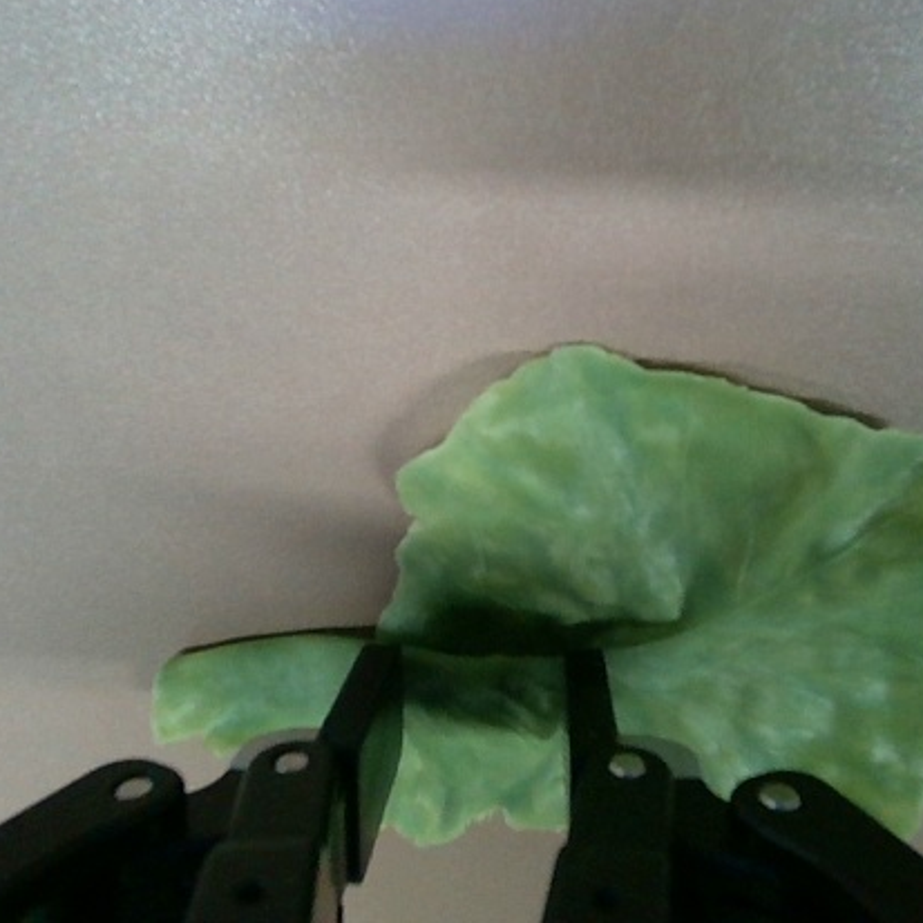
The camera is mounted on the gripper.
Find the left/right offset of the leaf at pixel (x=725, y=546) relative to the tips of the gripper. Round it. Close to 4 centimetres to the right.
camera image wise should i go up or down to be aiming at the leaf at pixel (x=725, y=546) The gripper should go up.
